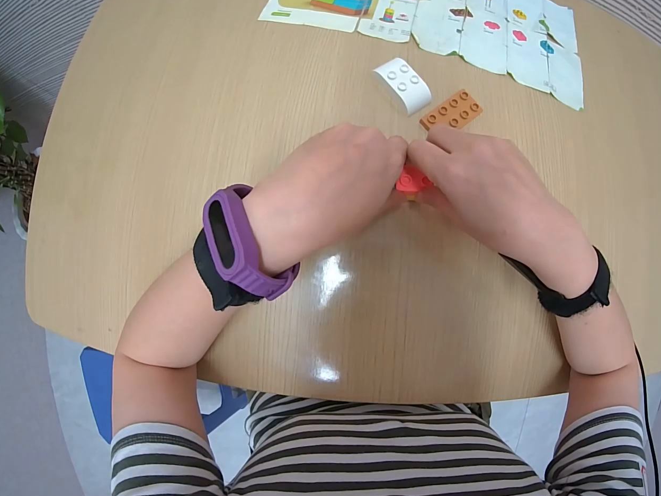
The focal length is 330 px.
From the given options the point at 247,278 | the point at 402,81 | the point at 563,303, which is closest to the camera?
the point at 247,278

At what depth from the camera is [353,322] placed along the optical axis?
0.295 metres

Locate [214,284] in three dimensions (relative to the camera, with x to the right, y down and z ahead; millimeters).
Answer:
(-70, 22, 186)

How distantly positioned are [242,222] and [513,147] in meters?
0.172

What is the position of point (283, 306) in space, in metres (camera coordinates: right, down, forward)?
(-0.044, 0.055, 0.299)

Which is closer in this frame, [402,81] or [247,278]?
[247,278]

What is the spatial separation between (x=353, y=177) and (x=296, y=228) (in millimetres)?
44

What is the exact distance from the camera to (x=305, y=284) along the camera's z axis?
11.75 inches

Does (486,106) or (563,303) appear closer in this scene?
(563,303)

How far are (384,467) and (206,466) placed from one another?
0.429ft

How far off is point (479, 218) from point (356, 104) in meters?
0.188

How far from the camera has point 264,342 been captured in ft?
0.982

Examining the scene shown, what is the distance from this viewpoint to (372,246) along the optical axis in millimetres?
298

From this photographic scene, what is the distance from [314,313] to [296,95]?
0.216 metres

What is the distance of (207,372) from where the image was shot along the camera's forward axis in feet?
0.989

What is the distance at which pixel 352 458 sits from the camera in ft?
0.691

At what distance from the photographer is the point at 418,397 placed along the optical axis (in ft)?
0.947

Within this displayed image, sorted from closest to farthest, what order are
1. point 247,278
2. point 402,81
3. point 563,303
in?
point 247,278, point 563,303, point 402,81

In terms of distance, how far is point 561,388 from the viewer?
279mm

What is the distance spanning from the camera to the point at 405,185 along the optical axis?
0.822ft

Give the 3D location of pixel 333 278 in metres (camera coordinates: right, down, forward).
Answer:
(0.002, 0.028, 0.298)

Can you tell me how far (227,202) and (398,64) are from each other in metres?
0.227
